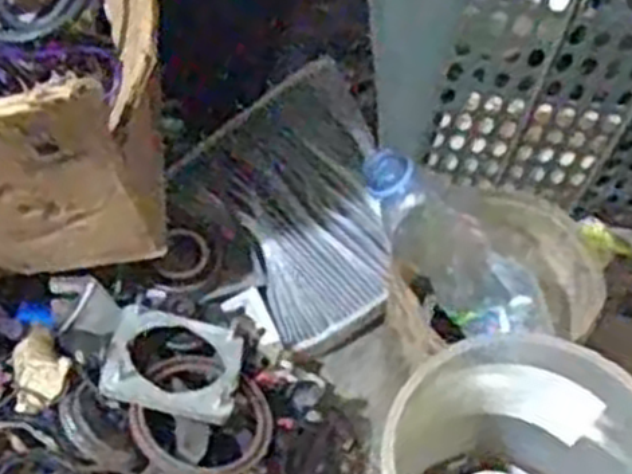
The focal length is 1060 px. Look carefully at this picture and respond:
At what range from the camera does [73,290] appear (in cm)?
76.6

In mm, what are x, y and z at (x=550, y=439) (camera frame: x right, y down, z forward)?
(166, 144, 758)

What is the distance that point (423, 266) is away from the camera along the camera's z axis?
76.1cm

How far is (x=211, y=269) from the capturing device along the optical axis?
0.85 meters

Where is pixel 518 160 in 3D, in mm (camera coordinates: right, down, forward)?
(152, -57, 811)

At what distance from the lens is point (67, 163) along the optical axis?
0.65 metres

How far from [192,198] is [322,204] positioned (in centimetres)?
10.7

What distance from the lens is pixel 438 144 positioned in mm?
805

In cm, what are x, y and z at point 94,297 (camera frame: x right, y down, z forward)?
(-16.2, 4.4, 76.1)

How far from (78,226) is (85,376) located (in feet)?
0.36

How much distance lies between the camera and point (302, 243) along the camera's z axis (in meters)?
0.86

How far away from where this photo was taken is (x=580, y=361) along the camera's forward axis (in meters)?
0.67

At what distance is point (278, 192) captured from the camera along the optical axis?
0.87 meters

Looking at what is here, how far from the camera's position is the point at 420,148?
808mm
